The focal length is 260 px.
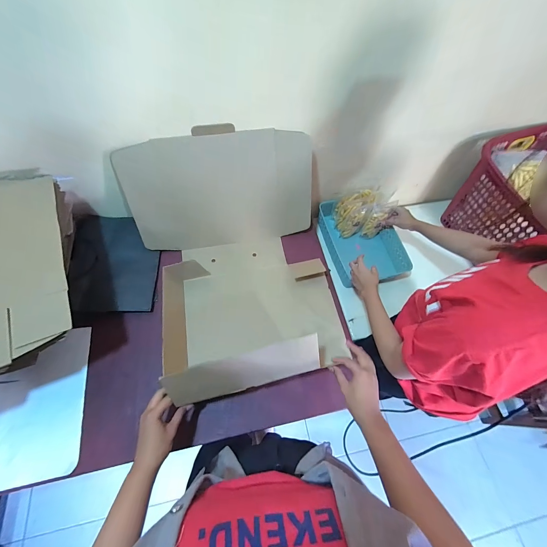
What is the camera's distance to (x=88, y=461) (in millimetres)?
550

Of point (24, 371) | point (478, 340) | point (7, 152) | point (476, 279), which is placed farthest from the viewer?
point (7, 152)

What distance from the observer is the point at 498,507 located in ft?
3.980

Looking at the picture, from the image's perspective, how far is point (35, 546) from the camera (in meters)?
1.060

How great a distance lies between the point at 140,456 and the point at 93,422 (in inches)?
8.86

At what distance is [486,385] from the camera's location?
13.67 inches

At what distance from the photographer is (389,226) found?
3.057 feet

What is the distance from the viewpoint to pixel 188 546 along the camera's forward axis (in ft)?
0.762

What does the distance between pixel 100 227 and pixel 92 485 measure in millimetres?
1285

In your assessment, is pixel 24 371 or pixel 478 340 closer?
pixel 478 340

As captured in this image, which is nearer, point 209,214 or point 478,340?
point 478,340

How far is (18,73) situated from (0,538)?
1.704m

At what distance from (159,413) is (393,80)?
0.923 meters

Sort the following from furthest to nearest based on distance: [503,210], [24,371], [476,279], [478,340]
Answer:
[503,210]
[24,371]
[476,279]
[478,340]

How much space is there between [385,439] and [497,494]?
4.480 feet

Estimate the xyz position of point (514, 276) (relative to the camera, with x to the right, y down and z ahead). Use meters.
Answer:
(0.363, 0.005, 0.397)

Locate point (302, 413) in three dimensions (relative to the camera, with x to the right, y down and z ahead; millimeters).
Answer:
(67, 328, 618)

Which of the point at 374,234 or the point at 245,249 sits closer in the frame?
the point at 245,249

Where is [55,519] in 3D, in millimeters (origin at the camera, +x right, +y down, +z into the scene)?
(-931, 1047, 1123)

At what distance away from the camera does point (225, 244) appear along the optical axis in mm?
796

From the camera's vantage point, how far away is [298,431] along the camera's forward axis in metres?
1.260

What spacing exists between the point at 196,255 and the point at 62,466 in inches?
21.66

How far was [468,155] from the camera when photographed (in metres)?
0.898
